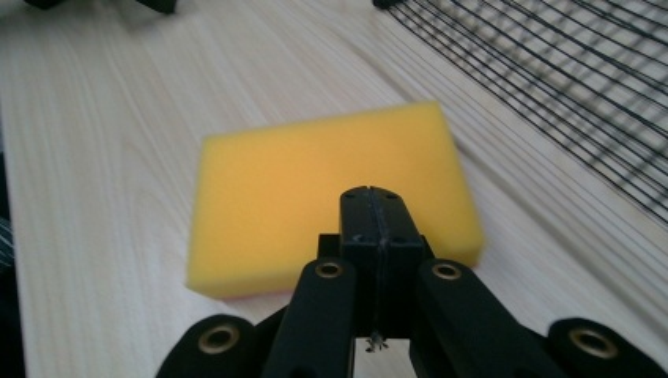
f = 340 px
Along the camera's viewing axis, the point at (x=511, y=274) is fourteen centimetres out.
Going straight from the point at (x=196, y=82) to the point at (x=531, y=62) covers twenty centimetres.
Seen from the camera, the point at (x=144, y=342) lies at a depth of fifteen centimetres.
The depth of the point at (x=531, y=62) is nineteen centimetres.
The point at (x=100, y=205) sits nineteen centimetres from the camera.
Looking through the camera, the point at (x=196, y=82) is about twenty-three centimetres away.
